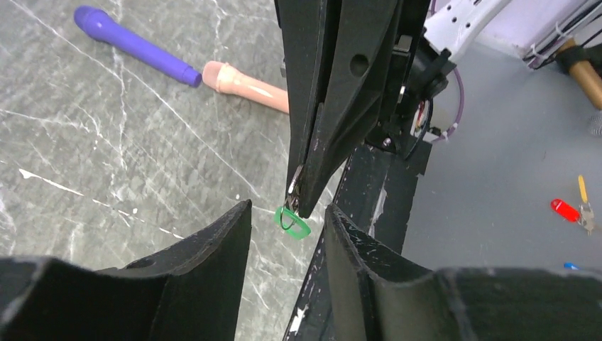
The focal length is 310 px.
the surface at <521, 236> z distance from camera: 48 centimeters.
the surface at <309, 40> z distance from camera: 13 centimeters.
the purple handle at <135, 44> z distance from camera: 50 centimeters.
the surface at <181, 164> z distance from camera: 46 centimeters.
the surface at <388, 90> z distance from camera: 17 centimeters.
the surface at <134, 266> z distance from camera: 8 centimeters.
